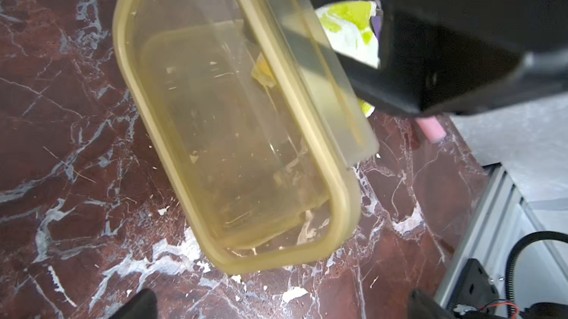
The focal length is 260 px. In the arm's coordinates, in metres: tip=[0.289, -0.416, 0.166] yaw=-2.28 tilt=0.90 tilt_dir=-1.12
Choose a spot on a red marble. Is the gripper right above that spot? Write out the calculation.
Red marble: pixel (46, 187)
Going straight down, the gripper lands at: (206, 275)
Gap right in the image ≈ -0.124 m
Gap up in the image ≈ 0.061 m
Image right, in the arm's axes = (cos(yaw), sin(yaw)) = (cos(-2.28), sin(-2.28)) = (-0.651, -0.759)
Image up, in the arm's axes = (-sin(yaw), cos(yaw)) = (0.759, -0.651)
Move = gap right × image right + gap up × image up = -0.124 × (-0.651, -0.759) + 0.061 × (0.759, -0.651) = (0.127, 0.054) m
New position = tip + move = (0.289, -0.416) + (0.127, 0.054) = (0.416, -0.362) m
Distance to move = √(0.127² + 0.054²) = 0.138 m
Lined up (within 0.02 m)? 0.138 ≥ 0.02, so no
